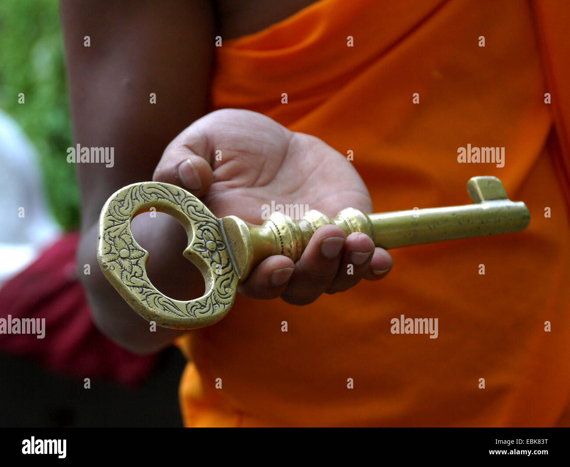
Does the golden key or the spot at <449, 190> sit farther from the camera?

The spot at <449, 190>

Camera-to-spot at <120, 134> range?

58.0 centimeters

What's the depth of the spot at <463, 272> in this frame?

60.1 centimeters

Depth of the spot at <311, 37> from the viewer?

58.6 centimeters

